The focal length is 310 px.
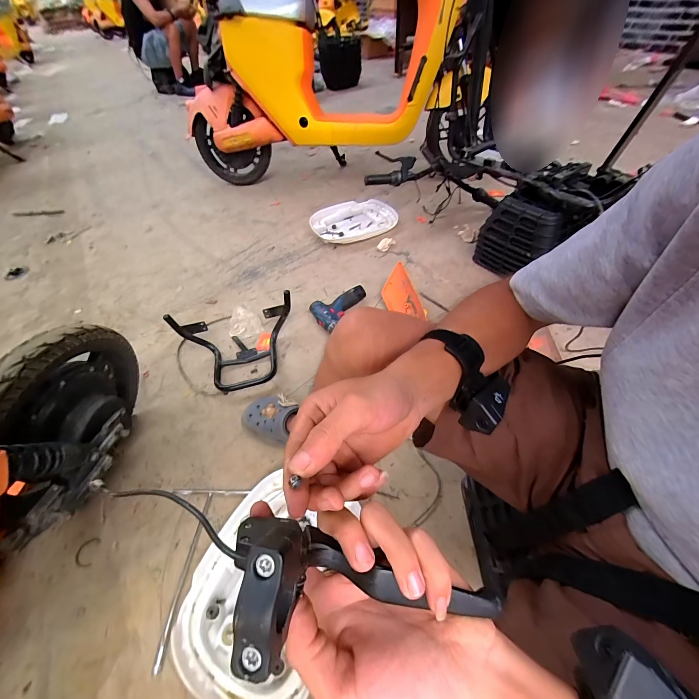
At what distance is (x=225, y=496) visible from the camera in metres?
0.672

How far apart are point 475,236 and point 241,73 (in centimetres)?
114.5

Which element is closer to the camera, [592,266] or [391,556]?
[391,556]

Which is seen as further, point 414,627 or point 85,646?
point 85,646

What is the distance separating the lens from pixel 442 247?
3.960 ft

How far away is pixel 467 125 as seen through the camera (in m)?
1.052

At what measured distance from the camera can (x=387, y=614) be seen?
0.180m

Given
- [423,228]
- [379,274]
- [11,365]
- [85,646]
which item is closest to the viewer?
[11,365]

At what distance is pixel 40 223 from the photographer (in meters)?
1.430

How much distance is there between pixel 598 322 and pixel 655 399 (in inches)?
3.22

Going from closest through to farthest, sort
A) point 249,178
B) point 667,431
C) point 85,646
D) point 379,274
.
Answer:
point 667,431, point 85,646, point 379,274, point 249,178

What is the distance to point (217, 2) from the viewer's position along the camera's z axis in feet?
3.559

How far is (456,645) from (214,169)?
6.531 ft

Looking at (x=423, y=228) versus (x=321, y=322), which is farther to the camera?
(x=423, y=228)

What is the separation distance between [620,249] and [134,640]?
2.882ft

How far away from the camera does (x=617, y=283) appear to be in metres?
0.252

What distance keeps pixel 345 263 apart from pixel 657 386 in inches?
41.44

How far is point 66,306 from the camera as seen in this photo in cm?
107.6

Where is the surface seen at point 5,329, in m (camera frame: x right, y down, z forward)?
(-1.151, -0.067, 1.041)

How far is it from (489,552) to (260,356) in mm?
703

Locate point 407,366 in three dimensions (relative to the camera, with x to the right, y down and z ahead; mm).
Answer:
(48, 14, 260)

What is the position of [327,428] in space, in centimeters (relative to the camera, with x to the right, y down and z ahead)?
(-1.3, 4.9, 19.4)

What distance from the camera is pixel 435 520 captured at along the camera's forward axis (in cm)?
62.0
